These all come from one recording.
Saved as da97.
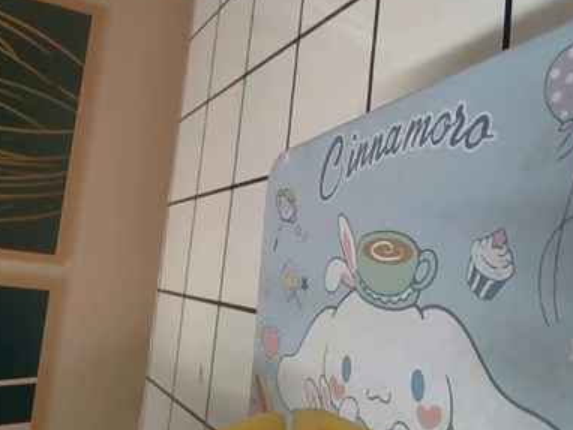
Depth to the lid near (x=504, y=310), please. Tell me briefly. I'd estimate 13.2 centimeters.
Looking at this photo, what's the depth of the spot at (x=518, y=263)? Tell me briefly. 13.1 centimeters or so.
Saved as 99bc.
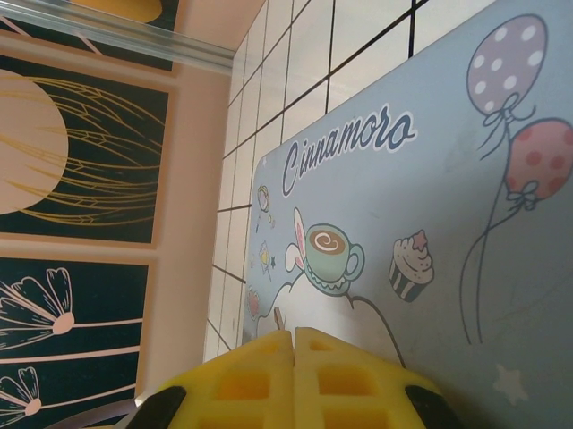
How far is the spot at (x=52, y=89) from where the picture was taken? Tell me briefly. It's about 63.8 centimeters away.
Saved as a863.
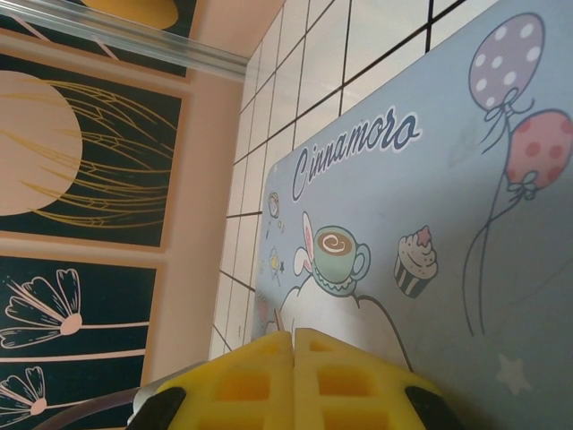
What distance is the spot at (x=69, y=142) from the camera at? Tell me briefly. I'd say 65.1 centimeters.
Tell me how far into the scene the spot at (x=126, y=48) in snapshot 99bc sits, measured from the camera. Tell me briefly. That's 68.2 centimeters.
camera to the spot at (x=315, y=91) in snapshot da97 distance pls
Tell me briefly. Its depth is about 39.7 centimeters.
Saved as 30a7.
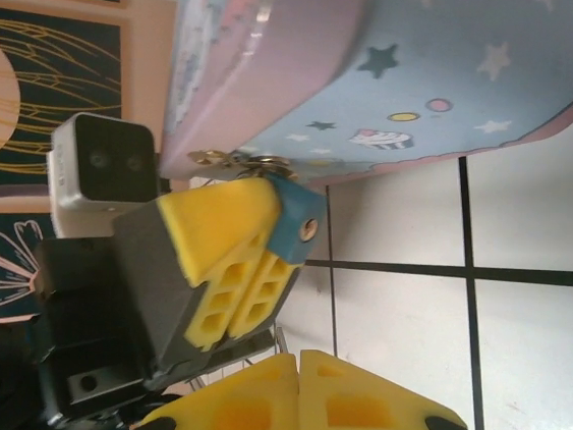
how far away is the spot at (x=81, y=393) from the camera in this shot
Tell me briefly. It's about 14.0 centimeters away.
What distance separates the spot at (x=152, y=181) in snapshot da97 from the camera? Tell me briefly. About 76.4 centimeters from the camera.
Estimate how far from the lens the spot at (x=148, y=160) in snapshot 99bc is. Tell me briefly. 69.7 centimeters or so.
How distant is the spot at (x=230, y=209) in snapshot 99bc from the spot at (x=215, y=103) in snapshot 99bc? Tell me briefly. Straight line: 29.3 centimeters.
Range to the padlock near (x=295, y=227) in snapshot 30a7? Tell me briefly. About 12.7 centimeters.
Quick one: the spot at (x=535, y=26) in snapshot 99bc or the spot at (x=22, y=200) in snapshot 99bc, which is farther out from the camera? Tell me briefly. The spot at (x=22, y=200) in snapshot 99bc, by depth.
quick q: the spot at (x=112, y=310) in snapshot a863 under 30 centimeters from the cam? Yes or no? no
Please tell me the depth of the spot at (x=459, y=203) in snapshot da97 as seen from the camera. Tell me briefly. I'd estimate 15.0 centimeters.
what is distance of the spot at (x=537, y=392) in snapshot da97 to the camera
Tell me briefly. The camera is 12.2 centimeters from the spot at (x=537, y=392) in snapshot da97.
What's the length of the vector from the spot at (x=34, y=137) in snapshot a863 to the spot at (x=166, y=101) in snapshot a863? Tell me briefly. I'd say 24.3 centimeters.
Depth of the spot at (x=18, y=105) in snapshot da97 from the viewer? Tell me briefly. About 70.6 centimeters from the camera.
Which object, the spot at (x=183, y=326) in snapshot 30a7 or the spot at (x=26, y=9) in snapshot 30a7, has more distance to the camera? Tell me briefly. Looks like the spot at (x=26, y=9) in snapshot 30a7.
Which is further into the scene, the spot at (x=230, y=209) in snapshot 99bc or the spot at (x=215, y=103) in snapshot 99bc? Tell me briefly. The spot at (x=215, y=103) in snapshot 99bc is the farther one.
